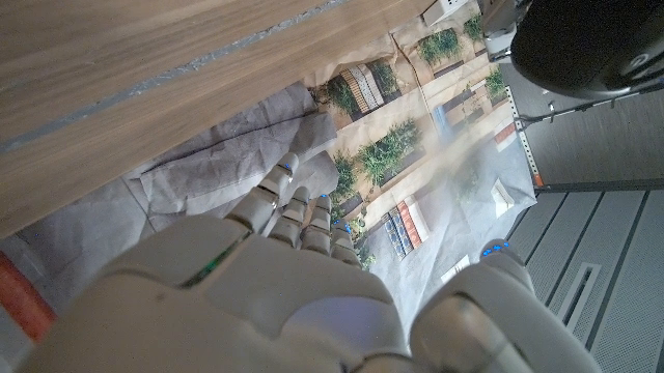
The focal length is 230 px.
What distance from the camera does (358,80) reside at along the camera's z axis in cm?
63.9

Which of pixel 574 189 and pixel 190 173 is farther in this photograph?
pixel 574 189

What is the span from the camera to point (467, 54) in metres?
0.84

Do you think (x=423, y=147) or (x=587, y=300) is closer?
(x=423, y=147)

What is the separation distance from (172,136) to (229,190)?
14.2cm

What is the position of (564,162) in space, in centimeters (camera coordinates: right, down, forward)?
(181.6, -23.9, 184.4)

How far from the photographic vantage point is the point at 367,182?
638 mm

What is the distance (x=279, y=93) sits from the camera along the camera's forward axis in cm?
55.5

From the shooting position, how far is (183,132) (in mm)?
418

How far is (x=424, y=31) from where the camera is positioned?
76.0 cm

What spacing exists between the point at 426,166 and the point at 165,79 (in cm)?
67.3

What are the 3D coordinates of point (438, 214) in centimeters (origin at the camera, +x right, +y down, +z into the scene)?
(32.8, 6.0, 74.6)

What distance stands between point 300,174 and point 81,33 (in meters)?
0.44

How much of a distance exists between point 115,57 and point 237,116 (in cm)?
33.1

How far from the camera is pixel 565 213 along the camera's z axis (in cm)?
176.9

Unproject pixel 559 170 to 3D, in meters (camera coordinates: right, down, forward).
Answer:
(1.841, -0.185, 1.913)

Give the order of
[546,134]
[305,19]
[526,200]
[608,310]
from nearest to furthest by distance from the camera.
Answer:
1. [305,19]
2. [526,200]
3. [608,310]
4. [546,134]

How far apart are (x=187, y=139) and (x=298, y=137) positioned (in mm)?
239

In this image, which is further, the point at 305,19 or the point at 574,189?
the point at 574,189

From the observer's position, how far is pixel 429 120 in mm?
741

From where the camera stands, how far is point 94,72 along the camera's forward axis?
191 millimetres

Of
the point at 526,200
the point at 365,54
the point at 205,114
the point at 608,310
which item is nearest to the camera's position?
the point at 205,114

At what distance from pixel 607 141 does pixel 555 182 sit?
49.8 cm
